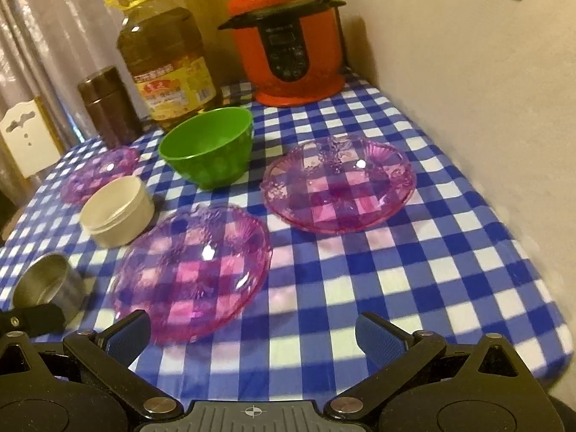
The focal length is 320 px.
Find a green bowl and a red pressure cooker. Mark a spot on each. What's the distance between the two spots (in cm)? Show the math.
Green bowl: at (214, 131), depth ≈ 50.5 cm
Red pressure cooker: at (287, 41), depth ≈ 48.5 cm
Difference in the image plane ≈ 21.2 cm
Depth difference = 50.5 − 48.5 = 2.0 cm
Total distance = √(difference in the image plane² + depth difference²) = √(21.2² + 2.0²) = 21.3 cm
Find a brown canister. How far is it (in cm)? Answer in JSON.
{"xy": [103, 93], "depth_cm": 62.2}
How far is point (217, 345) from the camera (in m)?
0.286
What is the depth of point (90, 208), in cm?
46.4
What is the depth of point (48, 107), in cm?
142.4
